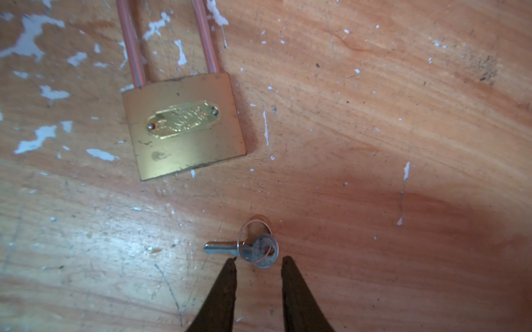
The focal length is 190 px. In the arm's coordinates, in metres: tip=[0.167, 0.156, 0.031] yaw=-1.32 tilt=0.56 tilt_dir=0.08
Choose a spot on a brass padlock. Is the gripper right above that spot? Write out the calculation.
Brass padlock: pixel (185, 132)
Spot straight below the gripper: (254, 252)
Offset right in the picture ~ -0.037 m
Offset up in the picture ~ 0.064 m
Picture right, in the arm's axes = (cos(yaw), sin(yaw)) = (cos(-1.32), sin(-1.32)) = (0.248, -0.969)
Picture up, in the arm's axes = (-sin(yaw), cos(yaw)) = (0.969, 0.248)
Move = offset right * picture right + offset up * picture up = -0.037 * (0.248, -0.969) + 0.064 * (0.969, 0.248) = (0.053, 0.052) m
Goal = tip + move = (0.167, 0.156) + (0.053, 0.052) = (0.220, 0.208) m
Distance to move = sqrt(0.053**2 + 0.052**2) = 0.074 m
Lined up (within 0.02 m)? 0.074 >= 0.02, so no
